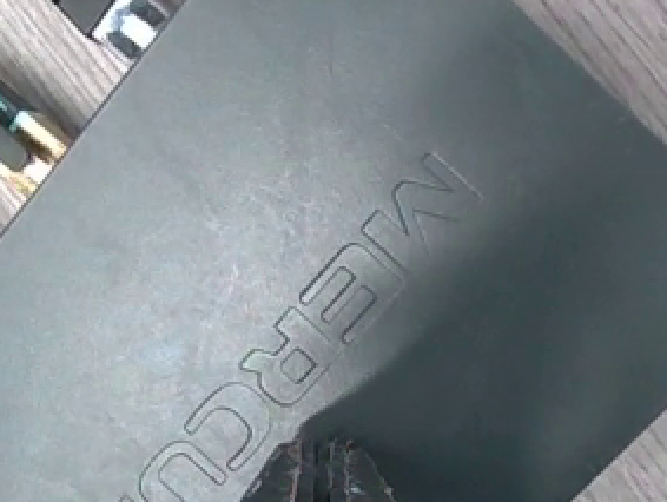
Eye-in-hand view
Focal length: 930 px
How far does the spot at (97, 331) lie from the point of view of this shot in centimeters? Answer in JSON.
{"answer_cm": 15.4}

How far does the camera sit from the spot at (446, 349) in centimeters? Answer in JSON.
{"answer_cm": 14.6}

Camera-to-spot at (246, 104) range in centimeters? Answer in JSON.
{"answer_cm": 14.9}

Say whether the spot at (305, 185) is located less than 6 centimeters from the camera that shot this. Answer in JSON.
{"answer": false}

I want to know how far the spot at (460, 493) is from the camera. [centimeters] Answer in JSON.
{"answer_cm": 14.7}

